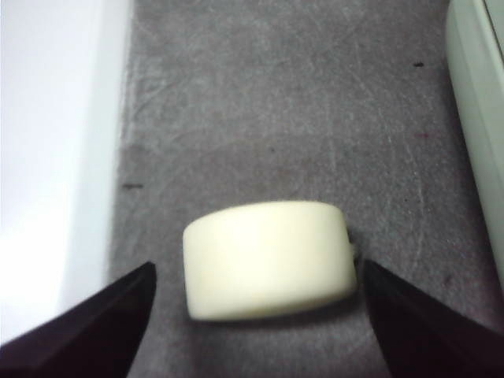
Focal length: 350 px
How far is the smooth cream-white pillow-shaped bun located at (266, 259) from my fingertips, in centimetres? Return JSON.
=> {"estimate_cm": 2}
